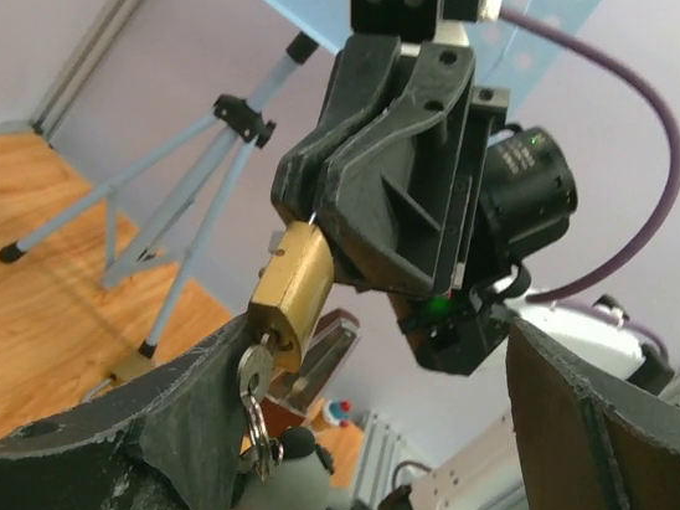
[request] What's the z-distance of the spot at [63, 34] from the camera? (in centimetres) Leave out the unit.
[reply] 80.2
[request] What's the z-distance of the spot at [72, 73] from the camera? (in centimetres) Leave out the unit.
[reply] 86.9
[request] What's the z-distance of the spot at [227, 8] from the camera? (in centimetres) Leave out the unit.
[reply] 80.9
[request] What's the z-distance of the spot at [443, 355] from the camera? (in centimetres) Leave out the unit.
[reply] 32.2
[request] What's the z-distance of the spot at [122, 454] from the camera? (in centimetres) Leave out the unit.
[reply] 7.0
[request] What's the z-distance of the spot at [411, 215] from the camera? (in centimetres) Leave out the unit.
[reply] 18.6
